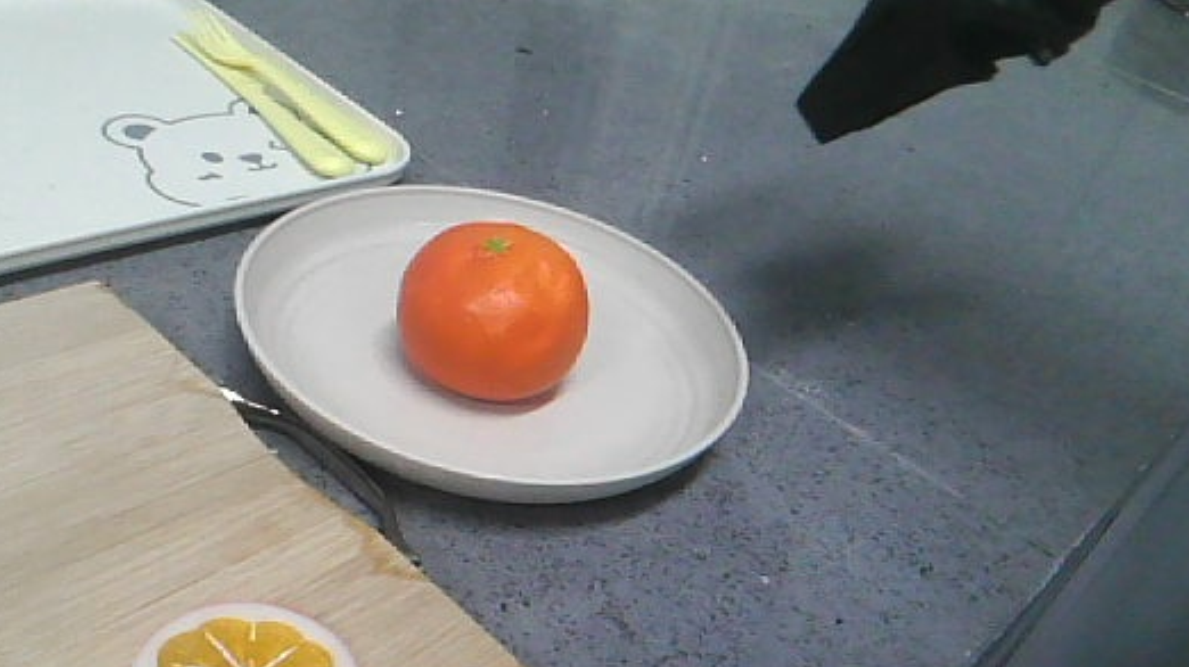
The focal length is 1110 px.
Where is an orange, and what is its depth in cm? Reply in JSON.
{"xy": [493, 294], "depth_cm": 39.4}
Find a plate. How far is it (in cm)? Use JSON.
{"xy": [657, 385], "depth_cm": 45.9}
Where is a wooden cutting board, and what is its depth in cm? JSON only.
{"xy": [12, 486], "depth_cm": 32.9}
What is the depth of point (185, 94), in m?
0.577
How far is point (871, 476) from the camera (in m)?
0.443
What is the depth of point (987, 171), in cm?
71.6
